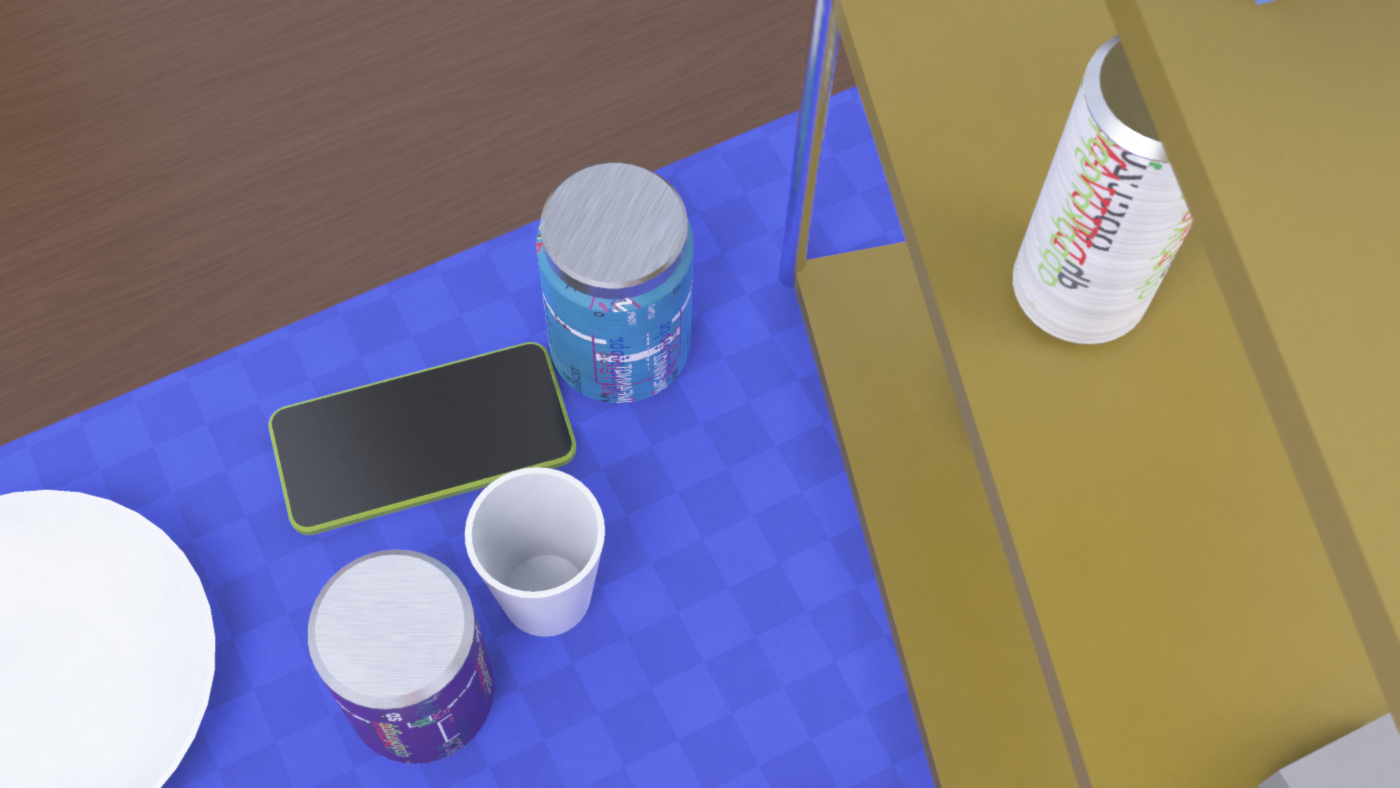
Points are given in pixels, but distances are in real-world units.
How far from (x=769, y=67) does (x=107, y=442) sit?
1.14 m

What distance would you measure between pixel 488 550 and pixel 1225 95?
508mm

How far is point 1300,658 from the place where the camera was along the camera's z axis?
23.98 inches

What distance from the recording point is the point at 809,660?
0.88 metres

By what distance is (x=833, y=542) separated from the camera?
35.58 inches

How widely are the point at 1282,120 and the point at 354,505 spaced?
0.60 metres

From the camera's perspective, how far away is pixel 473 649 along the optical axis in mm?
774

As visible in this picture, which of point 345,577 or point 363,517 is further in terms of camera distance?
point 363,517

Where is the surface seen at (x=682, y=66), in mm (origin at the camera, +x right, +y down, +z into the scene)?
(-19, -363, 1910)

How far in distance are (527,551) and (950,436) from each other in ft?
0.76

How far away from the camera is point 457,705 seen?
79.2 centimetres

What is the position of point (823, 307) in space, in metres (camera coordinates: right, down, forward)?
(0.068, -0.047, 0.946)

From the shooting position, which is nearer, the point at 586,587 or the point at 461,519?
the point at 586,587

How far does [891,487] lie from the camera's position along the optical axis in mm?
901

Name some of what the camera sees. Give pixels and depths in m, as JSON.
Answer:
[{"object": "cup", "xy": [537, 547], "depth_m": 0.885}, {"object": "jar", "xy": [616, 281], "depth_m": 0.820}]

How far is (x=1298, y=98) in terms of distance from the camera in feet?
1.36

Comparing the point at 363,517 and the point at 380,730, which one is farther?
the point at 363,517

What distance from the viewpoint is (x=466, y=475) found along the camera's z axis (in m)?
0.91
